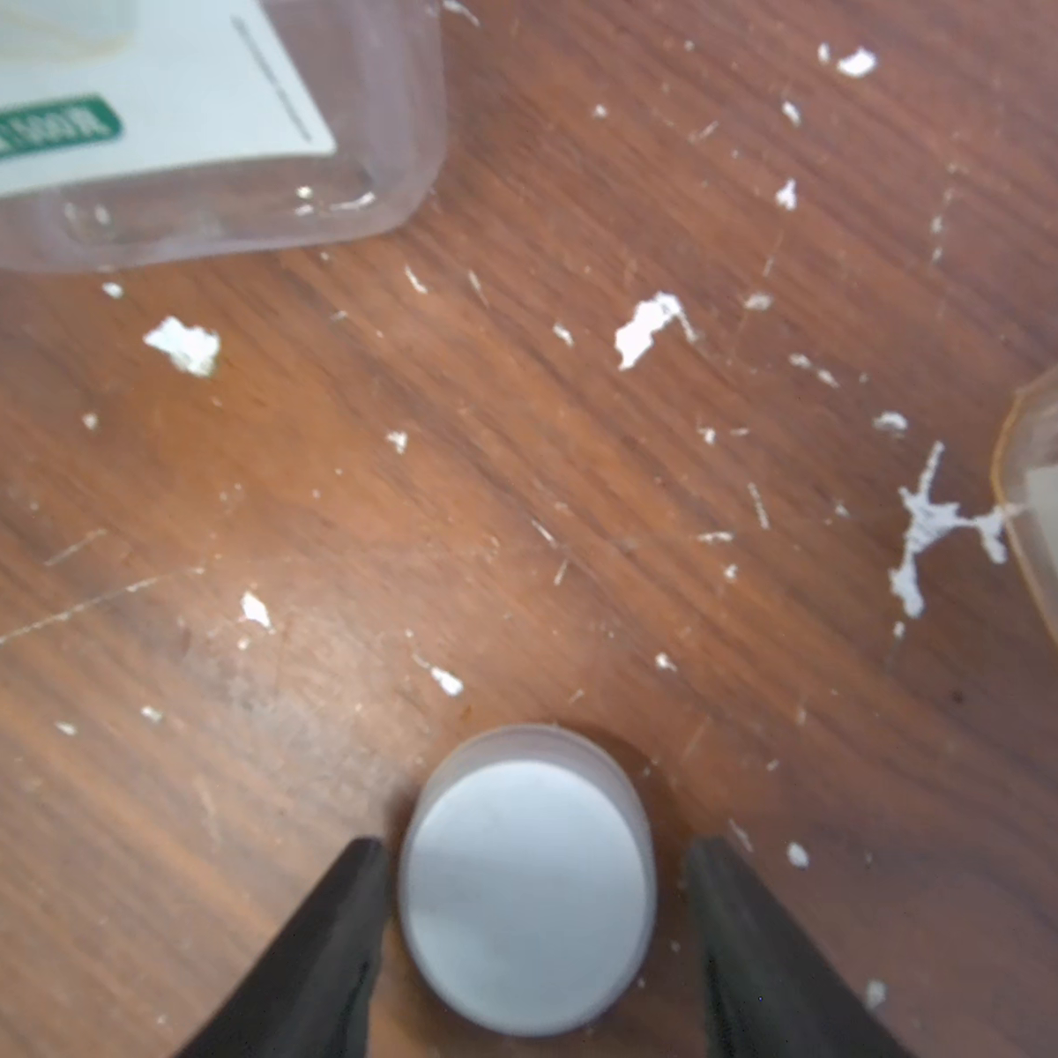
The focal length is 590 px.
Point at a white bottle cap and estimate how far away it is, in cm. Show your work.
Pixel: (526, 853)
Edges: (399, 880), (654, 880)
Size in pixels = 654 − 399 = 255 px
Actual size ≈ 3.9 cm
Depth = focal length × actual size ÷ size in pixels = 590 × 3.9 ÷ 255 = 9.0 cm
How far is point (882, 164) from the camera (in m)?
0.11
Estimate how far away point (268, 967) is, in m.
0.07
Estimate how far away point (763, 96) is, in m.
0.11
